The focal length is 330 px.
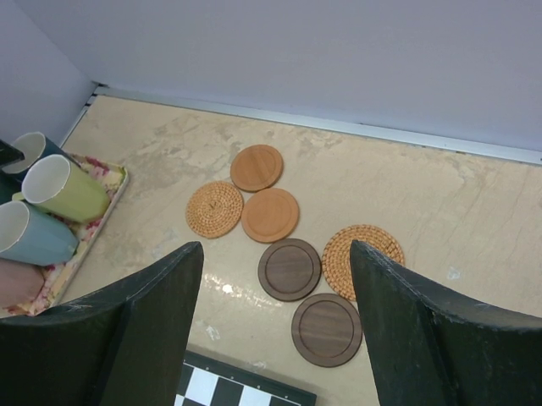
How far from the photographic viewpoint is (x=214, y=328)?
463 mm

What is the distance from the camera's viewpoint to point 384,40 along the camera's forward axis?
40.7 centimetres

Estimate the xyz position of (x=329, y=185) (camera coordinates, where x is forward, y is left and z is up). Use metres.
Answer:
(0.512, -0.080, 0.035)

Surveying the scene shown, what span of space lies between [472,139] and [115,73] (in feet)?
2.318

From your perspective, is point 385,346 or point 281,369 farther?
point 281,369

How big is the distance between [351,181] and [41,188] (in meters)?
0.477

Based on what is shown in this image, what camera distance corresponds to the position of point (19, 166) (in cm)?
53.2

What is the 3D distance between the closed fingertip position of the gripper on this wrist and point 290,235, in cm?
34.5

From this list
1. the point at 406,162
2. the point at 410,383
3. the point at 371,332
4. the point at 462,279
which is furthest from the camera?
the point at 406,162

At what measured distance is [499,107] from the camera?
43.5 cm

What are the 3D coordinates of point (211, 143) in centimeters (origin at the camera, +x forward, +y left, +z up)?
(60.5, 12.1, 11.8)

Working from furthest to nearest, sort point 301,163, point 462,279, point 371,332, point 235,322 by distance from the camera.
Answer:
1. point 301,163
2. point 235,322
3. point 462,279
4. point 371,332

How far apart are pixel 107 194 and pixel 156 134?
0.153 m

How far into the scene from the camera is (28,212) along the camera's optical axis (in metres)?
0.479

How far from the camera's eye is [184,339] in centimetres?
12.1

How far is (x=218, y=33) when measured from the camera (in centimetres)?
50.0

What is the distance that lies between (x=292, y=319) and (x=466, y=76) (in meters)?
0.381

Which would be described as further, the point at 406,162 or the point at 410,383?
the point at 406,162

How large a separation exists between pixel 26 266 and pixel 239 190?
1.180 ft

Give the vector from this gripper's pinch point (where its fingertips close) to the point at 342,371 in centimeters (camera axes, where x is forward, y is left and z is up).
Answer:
(25.3, -8.0, -18.1)

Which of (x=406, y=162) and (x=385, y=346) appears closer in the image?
(x=385, y=346)

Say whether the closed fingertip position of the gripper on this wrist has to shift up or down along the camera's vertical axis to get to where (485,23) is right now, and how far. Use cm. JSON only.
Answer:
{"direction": "up", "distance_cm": 21.3}

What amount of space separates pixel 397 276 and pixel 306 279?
1.194 ft

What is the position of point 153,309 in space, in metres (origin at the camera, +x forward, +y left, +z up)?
(0.092, 0.034, -0.028)

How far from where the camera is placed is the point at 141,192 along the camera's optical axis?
1.956 ft

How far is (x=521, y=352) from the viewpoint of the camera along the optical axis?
0.048 metres

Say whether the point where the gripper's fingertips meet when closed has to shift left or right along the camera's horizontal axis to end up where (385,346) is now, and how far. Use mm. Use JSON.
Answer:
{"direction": "right", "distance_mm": 34}
